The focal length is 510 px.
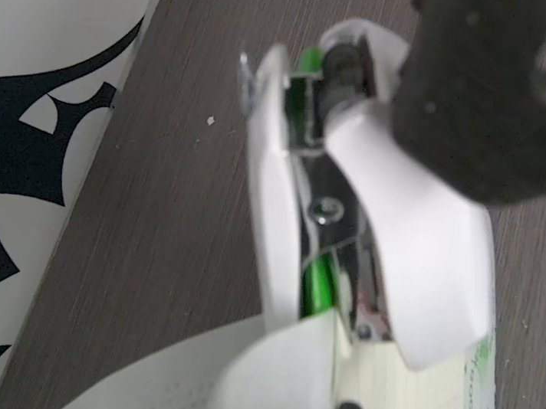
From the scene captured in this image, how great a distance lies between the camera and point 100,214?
1.575ft

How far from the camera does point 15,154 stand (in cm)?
45.1

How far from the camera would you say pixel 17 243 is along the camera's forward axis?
47.3cm

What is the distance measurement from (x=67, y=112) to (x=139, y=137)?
0.07 metres

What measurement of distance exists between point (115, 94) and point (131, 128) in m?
0.06

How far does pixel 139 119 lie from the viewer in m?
0.49

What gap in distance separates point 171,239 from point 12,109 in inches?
6.48

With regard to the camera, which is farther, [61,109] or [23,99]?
[61,109]

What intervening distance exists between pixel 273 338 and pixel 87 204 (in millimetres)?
446

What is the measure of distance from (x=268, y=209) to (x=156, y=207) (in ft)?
1.31

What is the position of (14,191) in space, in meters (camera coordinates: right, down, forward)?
(-0.218, -0.013, 0.459)

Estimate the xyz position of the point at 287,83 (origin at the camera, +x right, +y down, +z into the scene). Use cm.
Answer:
(0.2, -1.6, 7.1)

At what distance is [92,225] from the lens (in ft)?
1.58

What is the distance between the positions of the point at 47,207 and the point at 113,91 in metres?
0.12

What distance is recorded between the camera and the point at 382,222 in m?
0.07

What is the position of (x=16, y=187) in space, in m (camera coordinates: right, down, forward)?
(-0.216, -0.017, 0.460)

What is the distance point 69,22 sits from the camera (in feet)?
1.52

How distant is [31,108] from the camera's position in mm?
453

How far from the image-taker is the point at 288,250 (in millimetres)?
75
